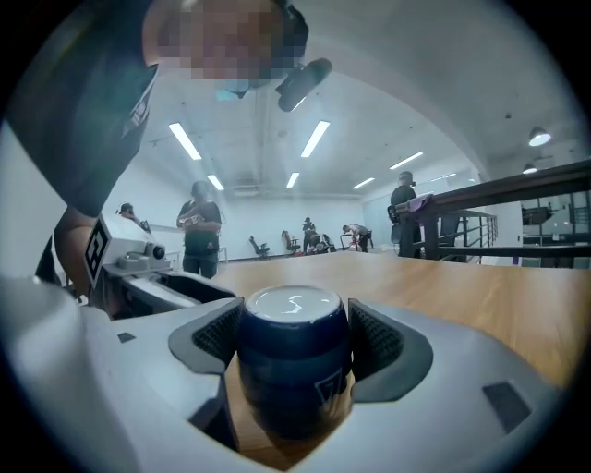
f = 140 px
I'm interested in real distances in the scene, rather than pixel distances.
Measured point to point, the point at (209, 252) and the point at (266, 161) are 11.4 feet apart.
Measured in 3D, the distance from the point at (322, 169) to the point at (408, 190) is 11.7 feet.
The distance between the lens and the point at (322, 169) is 15.0 feet.
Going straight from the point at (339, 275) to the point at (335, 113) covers 11.1 feet.
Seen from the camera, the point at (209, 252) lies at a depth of 4.7 feet.
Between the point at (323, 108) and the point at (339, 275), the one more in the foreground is the point at (339, 275).
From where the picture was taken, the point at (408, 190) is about 4.7 feet away.
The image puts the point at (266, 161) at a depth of 12.9 feet.
